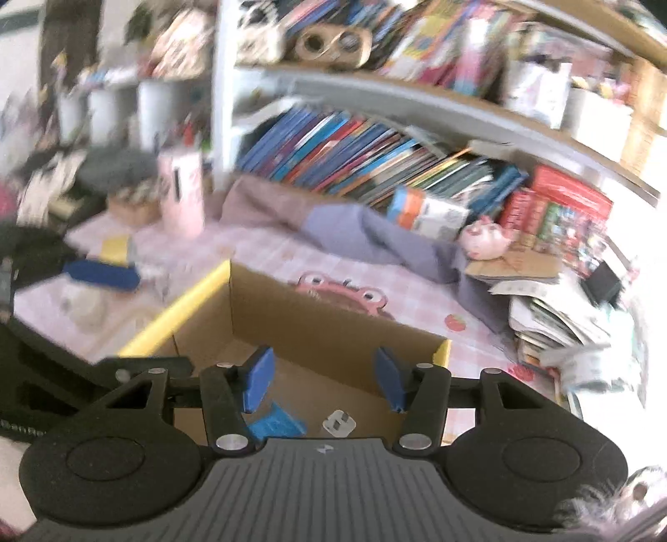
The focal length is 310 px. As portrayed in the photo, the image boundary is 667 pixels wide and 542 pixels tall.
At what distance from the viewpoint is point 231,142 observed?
2.236 feet

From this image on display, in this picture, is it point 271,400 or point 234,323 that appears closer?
point 271,400

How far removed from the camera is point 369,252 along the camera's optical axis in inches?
22.64

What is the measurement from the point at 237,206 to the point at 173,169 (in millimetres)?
175

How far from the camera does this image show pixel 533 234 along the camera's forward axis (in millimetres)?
573

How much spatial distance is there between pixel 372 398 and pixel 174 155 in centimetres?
50.3

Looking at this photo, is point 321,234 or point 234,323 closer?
point 234,323

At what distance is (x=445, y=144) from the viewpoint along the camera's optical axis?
578 millimetres

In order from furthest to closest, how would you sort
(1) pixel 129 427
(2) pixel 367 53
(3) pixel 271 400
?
(2) pixel 367 53
(3) pixel 271 400
(1) pixel 129 427

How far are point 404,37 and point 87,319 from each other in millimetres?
750

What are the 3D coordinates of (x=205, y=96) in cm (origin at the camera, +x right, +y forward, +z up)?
(-42.2, 93.2, 65.6)

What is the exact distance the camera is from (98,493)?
0.032 meters

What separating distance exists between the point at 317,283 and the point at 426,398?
43.5 cm

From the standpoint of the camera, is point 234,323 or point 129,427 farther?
point 234,323

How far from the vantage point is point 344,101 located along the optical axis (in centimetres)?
75.1

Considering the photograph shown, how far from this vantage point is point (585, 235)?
1.478 ft

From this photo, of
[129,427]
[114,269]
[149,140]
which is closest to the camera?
[129,427]

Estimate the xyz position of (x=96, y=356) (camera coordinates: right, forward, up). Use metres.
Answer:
(-0.298, 0.321, -0.104)

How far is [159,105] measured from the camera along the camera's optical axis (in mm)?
842

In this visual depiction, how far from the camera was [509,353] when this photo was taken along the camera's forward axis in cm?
41.8

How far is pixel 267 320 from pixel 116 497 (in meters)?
0.314

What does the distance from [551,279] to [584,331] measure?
0.365 ft

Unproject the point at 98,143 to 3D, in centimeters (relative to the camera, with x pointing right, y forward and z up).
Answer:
(-96.2, 99.0, 57.6)
